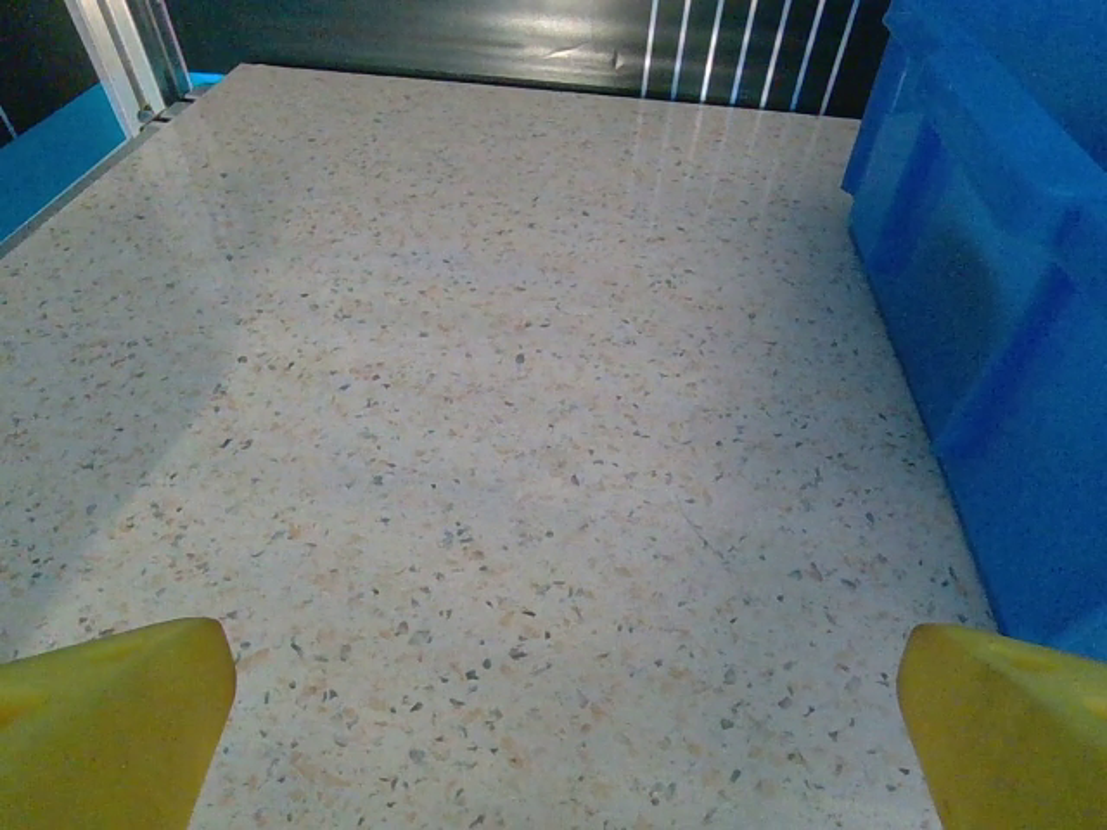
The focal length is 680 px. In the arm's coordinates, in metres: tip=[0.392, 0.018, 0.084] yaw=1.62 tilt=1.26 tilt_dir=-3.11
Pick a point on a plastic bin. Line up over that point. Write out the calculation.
Plastic bin: at (974, 177)
Spot straight below the gripper: (543, 806)
Gap right in the image ≈ 0.103 m
Gap up in the image ≈ 0.122 m
Image right, in the arm's axes = (cos(yaw), sin(yaw)) = (cos(1.62), sin(1.62)) = (-0.049, 0.999)
Image up, in the arm's axes = (-sin(yaw), cos(yaw)) = (-0.999, -0.049)
Move = gap right × image right + gap up × image up = 0.103 × (-0.049, 0.999) + 0.122 × (-0.999, -0.049) = (-0.127, 0.097) m
Goal = tip + move = (0.392, 0.018) + (-0.127, 0.097) = (0.265, 0.115) m
Length of the move = √((-0.127)² + 0.097²) = 0.160 m
Lined up already (within 0.02 m)? 0.160 ≥ 0.02, so no
